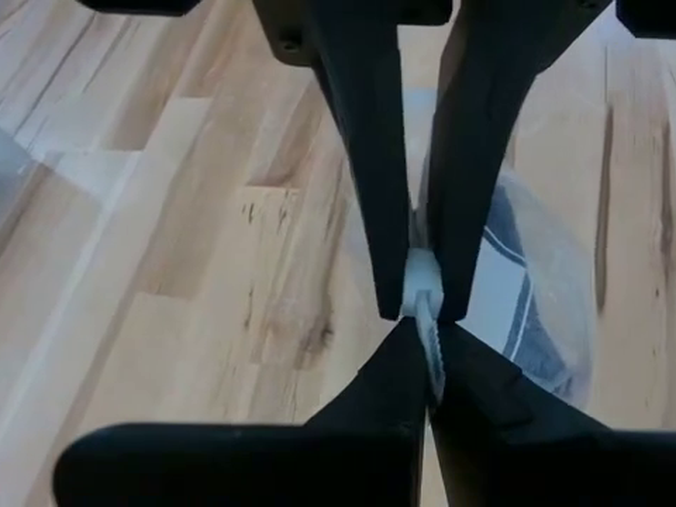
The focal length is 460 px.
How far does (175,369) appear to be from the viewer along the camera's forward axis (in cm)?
26.0

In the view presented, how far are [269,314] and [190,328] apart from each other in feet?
0.157

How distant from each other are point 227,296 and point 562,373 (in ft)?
0.614

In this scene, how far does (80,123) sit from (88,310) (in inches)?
6.89

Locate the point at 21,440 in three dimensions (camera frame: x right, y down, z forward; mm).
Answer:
(-175, 104, 261)

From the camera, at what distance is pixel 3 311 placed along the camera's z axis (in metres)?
0.307

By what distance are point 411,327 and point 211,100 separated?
316 mm

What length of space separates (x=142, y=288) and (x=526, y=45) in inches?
10.46

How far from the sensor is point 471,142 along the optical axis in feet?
0.292

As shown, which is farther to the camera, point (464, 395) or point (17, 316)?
point (17, 316)

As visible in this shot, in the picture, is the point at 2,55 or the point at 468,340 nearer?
the point at 468,340

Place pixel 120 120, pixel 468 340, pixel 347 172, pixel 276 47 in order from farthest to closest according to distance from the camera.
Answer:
1. pixel 120 120
2. pixel 347 172
3. pixel 276 47
4. pixel 468 340

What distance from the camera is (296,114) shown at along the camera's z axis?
33.1 centimetres

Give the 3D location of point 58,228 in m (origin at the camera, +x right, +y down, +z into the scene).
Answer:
(-0.196, -0.017, 0.332)

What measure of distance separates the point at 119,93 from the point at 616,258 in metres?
0.388

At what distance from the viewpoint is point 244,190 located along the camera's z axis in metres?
0.309

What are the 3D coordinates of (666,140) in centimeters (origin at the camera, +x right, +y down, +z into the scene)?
(19.3, -6.7, 25.4)

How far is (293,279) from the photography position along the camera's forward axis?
26.9cm

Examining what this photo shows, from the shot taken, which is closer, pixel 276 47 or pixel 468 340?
pixel 468 340

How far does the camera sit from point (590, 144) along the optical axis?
265 mm

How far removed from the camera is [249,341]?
258 millimetres

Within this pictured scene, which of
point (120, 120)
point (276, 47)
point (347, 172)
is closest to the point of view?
point (276, 47)

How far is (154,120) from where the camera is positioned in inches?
14.28
